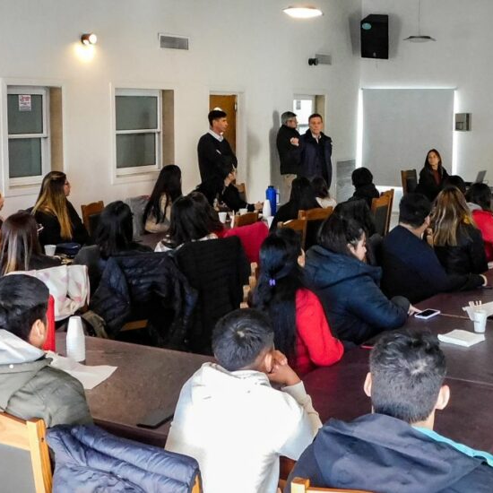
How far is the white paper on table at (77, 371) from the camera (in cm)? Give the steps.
Edge pixels: (46, 356), (115, 371)
Physical span across the view ≈ 25.1 cm
Span in pixels = √((115 - 46)² + (371 - 356)²) = 71 px
Focal length ≈ 950 px
Distance = focal length · physical span / span in pixels = 950 · 25.1 / 71 = 335.8 cm
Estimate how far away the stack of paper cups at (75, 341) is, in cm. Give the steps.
Edge pixels: (75, 315), (75, 361)
Physical span across the view ≈ 17.1 cm
Span in pixels = 361 - 315 = 46 px
Distance = focal length · physical span / span in pixels = 950 · 17.1 / 46 = 353.2 cm
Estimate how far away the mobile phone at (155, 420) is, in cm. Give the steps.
Edge pixels: (141, 427), (173, 409)
Physical span across the view ≈ 10.9 cm
Span in pixels = √((173 - 141)² + (427 - 409)²) = 37 px
Distance = focal length · physical span / span in pixels = 950 · 10.9 / 37 = 279.9 cm
